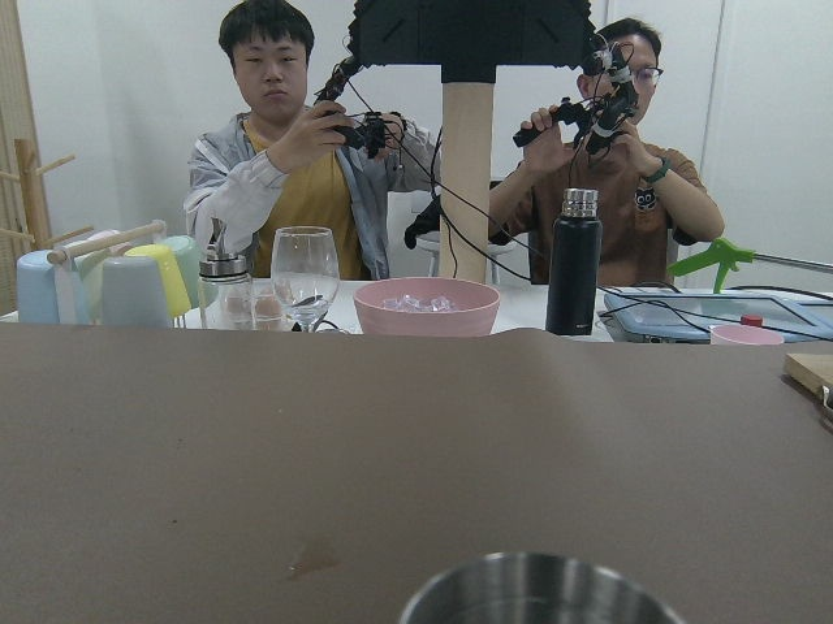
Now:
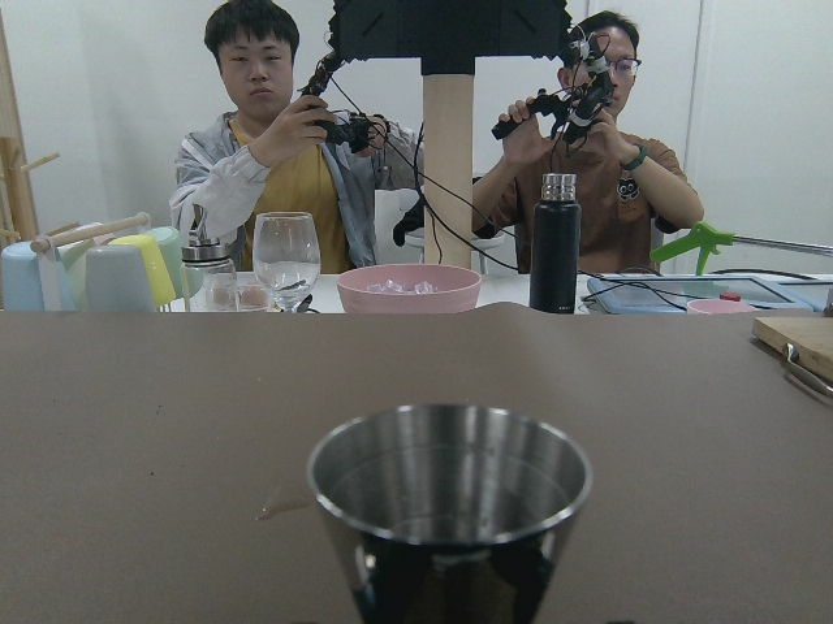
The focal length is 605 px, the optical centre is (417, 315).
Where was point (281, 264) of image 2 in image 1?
[299, 278]
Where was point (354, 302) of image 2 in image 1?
[372, 319]
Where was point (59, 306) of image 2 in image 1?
[74, 318]
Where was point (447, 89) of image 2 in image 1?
[467, 97]
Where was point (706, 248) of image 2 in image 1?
[725, 265]
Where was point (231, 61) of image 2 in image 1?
[245, 62]
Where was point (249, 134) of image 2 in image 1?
[263, 136]
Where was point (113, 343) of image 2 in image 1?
[131, 365]
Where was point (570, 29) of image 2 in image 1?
[592, 38]
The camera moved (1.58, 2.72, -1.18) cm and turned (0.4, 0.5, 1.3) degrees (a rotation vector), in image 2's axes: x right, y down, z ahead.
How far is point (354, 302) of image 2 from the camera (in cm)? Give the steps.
In image 1: (372, 319)
Lens distortion: small
Corrected for the turn = (372, 319) rotated by (-0.4, -0.5, -1.3) degrees = (367, 324)
Parallax in y = 324 - 302 = 22 px
Pixels from centre = 324 - 315 = 9 px
Depth = (focal length · move down - pixels from centre · move ahead) / parallax = (605 · 2.72 - 9 · (-1.18)) / 22 = (1645.6 - (-10.62)) / 22 = 1656.22 / 22 = 75.3 cm
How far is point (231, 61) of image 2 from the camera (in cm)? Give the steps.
In image 1: (245, 62)
Lens distortion: small
Corrected for the turn = (245, 62) rotated by (-0.4, -0.5, -1.3) degrees = (234, 70)
Parallax in y = 70 - 61 = 9 px, too small to triangulate
Depth by eye ≈ 121.7 cm
